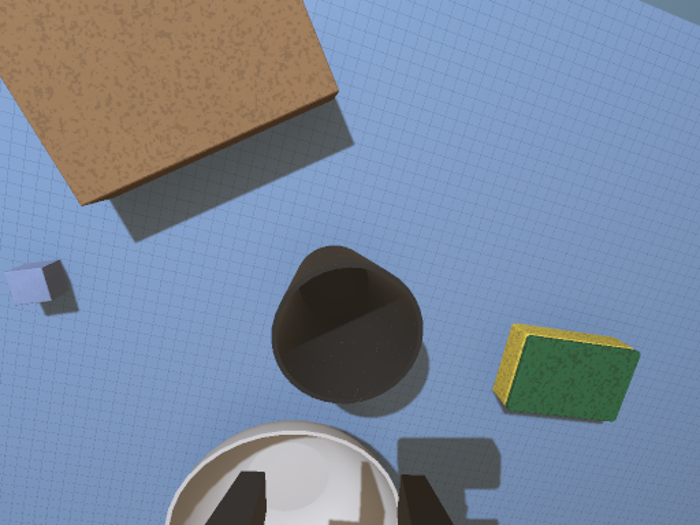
Q1. how far the cup at <346, 327> from the box at <155, 81>
Options: 0.14 m | 0.30 m | 0.21 m
A1. 0.21 m

Q2. Give me the depth of the box at <155, 81>.
Options: 0.14 m | 0.24 m
A2. 0.24 m

Q3. I want to know how far the sponge at <565, 372> is from the camera.
Options: 0.64 m | 0.35 m
A3. 0.35 m

Q4. Camera-to-cube at <37, 282> range?
Options: 0.29 m | 0.18 m
A4. 0.29 m

